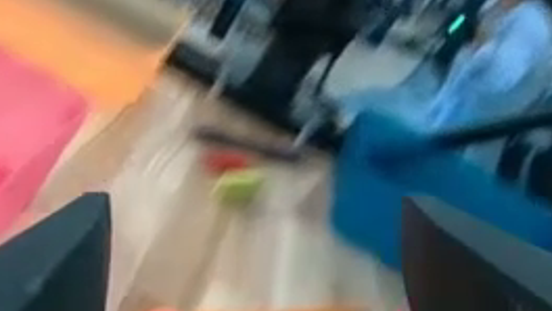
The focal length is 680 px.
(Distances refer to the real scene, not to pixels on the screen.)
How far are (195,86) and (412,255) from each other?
0.640 m

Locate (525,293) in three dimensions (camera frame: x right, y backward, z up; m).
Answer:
(0.027, -0.078, -0.015)

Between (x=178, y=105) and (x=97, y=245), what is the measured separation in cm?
58.1

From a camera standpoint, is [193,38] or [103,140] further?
[193,38]

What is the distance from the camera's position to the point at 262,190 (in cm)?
59.2

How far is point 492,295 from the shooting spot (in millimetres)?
84

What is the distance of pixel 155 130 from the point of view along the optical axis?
58.4 cm

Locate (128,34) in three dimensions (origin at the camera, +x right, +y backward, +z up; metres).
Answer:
(-0.169, -0.752, 0.138)

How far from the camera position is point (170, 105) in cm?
65.3

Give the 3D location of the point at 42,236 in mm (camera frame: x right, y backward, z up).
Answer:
(-30, -85, -10)

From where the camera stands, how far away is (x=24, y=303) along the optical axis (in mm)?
67

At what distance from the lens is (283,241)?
1.763 feet

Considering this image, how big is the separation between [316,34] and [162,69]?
171mm

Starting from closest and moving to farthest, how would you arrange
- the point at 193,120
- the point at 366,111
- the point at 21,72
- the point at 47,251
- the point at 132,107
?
the point at 47,251, the point at 21,72, the point at 132,107, the point at 193,120, the point at 366,111

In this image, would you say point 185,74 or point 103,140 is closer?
point 103,140

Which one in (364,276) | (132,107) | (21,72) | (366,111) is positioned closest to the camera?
(21,72)

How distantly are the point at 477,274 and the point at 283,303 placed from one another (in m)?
0.384

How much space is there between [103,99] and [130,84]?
28 mm

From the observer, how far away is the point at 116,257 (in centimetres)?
40.5

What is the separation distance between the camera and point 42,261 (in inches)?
3.04

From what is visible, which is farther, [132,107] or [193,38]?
[193,38]

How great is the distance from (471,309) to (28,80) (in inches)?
14.35

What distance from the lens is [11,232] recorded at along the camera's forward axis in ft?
1.217
